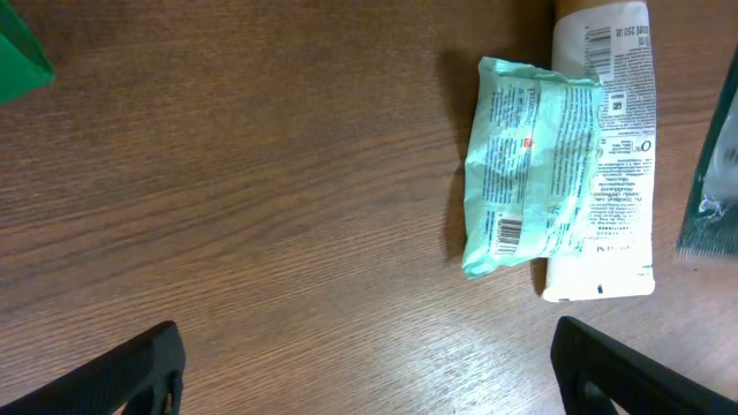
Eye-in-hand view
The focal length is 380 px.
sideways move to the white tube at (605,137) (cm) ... right by 14.4
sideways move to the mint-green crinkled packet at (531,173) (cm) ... right by 9.3
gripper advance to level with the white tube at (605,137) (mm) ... 152
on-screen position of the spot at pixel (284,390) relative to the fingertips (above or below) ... below
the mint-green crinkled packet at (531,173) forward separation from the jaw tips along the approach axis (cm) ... 13.1
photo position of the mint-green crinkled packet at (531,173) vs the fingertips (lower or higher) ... higher
